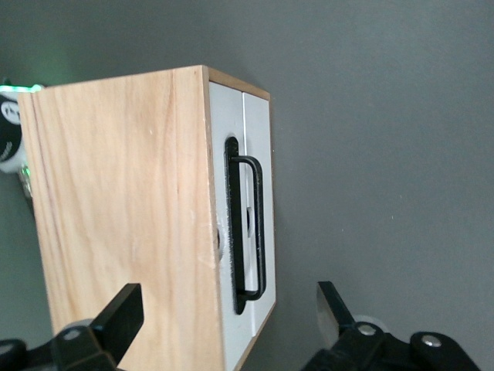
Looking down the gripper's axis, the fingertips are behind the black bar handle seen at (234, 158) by 6.5 inches.
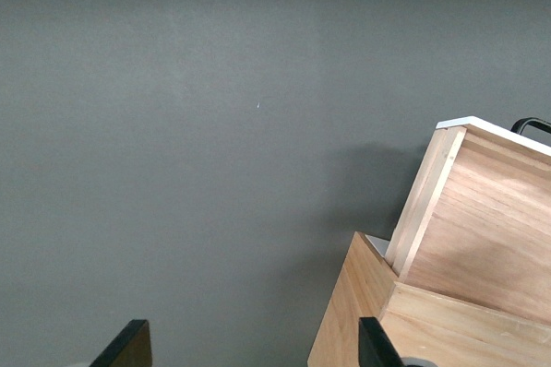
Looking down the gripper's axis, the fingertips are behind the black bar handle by 10.3 inches.
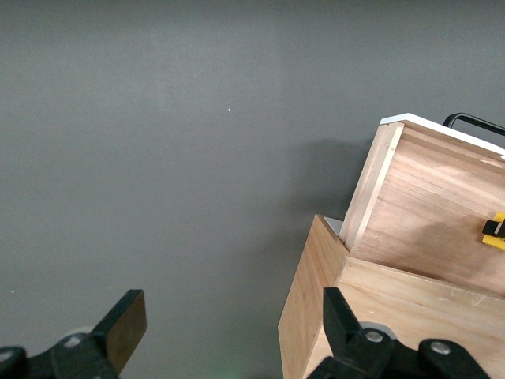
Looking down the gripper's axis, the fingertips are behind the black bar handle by 10.4 inches.
